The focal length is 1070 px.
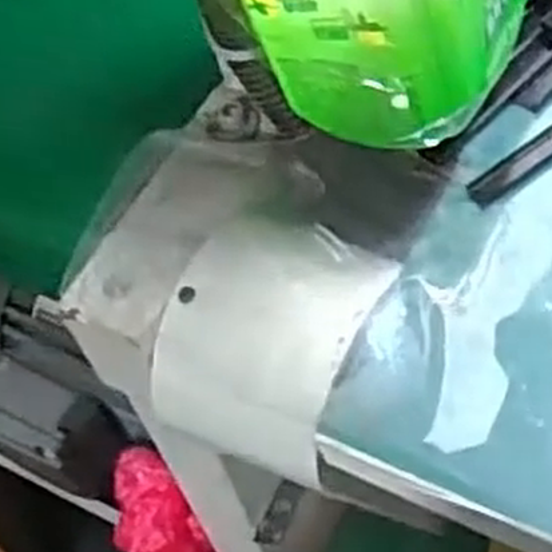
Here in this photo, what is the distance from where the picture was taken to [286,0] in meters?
0.336

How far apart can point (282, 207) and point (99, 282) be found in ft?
0.246

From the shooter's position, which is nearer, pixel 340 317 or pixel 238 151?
pixel 340 317

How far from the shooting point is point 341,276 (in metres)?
0.388

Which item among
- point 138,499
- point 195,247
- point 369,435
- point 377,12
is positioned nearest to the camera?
point 377,12

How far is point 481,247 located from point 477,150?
0.049 meters

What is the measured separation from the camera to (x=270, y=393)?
38.5 centimetres

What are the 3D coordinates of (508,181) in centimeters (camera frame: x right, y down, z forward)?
(9.0, -3.7, 40.9)

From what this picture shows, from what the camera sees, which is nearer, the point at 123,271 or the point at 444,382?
the point at 444,382

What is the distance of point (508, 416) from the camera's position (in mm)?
360

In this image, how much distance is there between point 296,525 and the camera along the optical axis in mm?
627

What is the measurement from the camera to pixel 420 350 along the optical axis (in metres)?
0.373

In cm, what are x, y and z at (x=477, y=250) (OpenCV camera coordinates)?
(7.5, -0.9, 39.2)

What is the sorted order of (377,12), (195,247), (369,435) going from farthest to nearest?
1. (195,247)
2. (369,435)
3. (377,12)

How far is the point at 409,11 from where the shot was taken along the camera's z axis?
326mm

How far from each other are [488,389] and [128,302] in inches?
5.39

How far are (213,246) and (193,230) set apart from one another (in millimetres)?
14

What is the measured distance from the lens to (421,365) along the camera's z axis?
1.215ft

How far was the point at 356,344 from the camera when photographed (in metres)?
0.376

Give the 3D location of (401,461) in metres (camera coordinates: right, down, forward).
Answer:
(0.042, 0.062, 0.357)

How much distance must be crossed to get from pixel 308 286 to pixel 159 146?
0.295ft

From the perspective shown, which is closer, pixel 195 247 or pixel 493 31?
pixel 493 31

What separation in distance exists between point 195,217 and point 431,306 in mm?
101
